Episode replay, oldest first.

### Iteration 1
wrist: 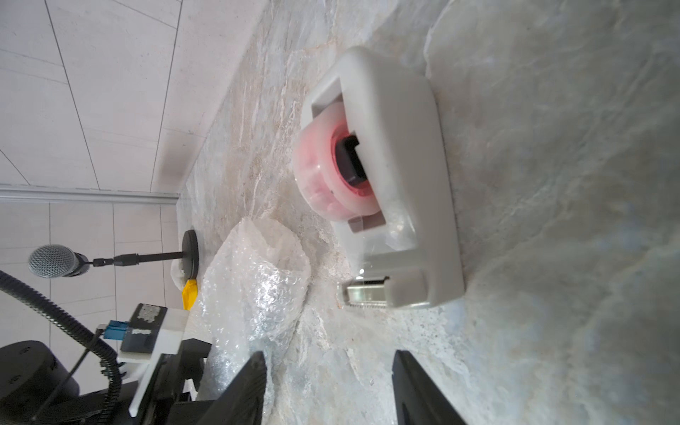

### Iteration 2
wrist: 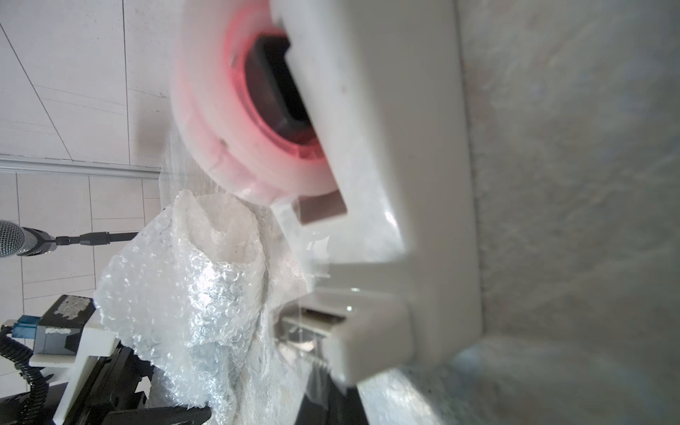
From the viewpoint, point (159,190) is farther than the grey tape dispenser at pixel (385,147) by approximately 700 mm.
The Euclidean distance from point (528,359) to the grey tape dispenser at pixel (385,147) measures 62 mm.
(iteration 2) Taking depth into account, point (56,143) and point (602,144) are 911 mm apart.
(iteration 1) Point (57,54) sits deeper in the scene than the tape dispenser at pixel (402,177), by 227 mm.
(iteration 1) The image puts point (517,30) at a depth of 100 mm.
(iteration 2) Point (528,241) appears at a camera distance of 59 mm.
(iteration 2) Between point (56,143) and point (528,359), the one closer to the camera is point (528,359).
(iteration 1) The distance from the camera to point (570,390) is 90 mm.
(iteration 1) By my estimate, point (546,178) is 94 mm from the camera.
